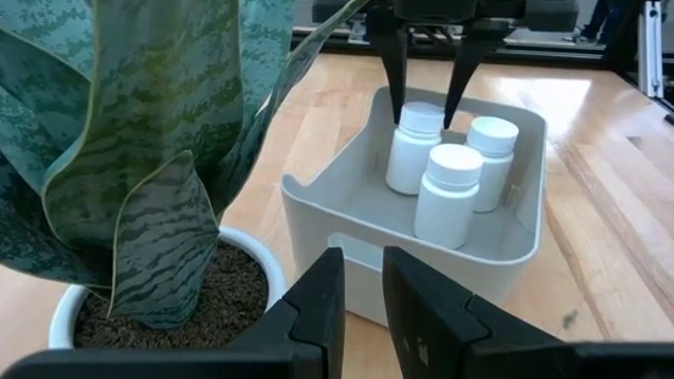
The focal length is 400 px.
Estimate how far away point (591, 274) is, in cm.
27.3
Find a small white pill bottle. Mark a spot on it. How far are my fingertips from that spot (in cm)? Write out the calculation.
Where the fingertips would meet: at (360, 259), depth ≈ 11.0 cm
Small white pill bottle: at (493, 135), depth ≈ 28.9 cm
Ahead = object depth - fingertip depth = 28.9 - 11.0 = 17.9 cm
Right of the fingertips ≈ 11.4 cm
Down from the fingertips ≈ -5.9 cm
Distance = √(ahead² + right² + down²) = √(17.9² + 11.4² + (-5.9)²) = 22.0 cm
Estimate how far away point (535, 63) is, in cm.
63.6
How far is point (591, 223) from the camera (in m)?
0.319
